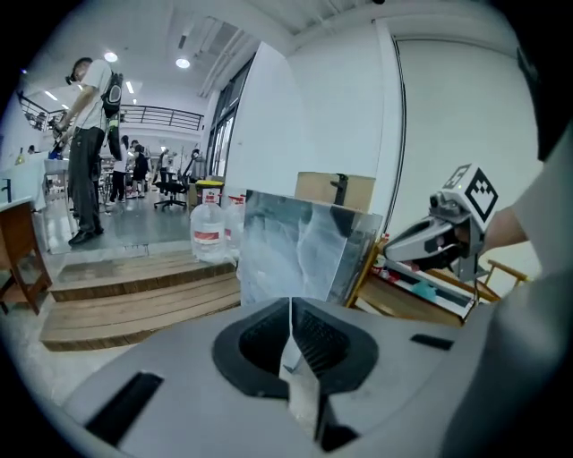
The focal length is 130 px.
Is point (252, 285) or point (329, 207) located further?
point (252, 285)

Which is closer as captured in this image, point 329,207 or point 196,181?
point 329,207

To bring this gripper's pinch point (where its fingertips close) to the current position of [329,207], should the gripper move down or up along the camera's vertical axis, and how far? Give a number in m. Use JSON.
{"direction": "up", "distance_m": 0.112}

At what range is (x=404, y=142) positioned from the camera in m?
0.644

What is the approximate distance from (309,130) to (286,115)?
428mm

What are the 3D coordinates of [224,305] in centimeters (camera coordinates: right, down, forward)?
(-42.3, 48.5, 76.0)

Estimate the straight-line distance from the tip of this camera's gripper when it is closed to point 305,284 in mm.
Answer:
318

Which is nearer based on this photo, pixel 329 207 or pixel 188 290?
pixel 329 207

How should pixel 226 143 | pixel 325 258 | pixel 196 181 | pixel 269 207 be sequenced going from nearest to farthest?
pixel 325 258 → pixel 269 207 → pixel 226 143 → pixel 196 181

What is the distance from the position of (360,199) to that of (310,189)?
40.3cm

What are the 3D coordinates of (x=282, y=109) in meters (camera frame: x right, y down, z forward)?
(-0.079, -1.321, 1.176)

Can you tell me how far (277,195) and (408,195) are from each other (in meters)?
0.836

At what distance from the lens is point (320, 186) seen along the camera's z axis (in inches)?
37.68

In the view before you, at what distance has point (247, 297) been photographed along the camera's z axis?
714mm

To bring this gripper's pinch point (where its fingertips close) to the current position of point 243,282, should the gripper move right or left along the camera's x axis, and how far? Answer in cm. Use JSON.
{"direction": "left", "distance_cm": 26.9}

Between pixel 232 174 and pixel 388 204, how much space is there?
86.90 inches

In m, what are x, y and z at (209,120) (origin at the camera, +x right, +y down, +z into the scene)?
(-3.230, -4.492, 4.090)

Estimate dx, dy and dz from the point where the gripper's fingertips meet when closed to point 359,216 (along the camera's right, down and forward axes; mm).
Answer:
(167, -91, 207)

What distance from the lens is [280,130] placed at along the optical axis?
122.3 centimetres

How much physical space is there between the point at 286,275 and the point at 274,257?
85 mm

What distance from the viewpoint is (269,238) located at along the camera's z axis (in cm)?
51.8

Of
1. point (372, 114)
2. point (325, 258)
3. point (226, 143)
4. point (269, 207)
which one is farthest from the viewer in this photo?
point (226, 143)

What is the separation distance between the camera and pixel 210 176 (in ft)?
8.318

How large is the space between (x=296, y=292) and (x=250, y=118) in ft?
7.614

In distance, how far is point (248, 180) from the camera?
1700 mm

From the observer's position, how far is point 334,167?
0.875 m

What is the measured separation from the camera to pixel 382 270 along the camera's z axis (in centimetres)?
72.7
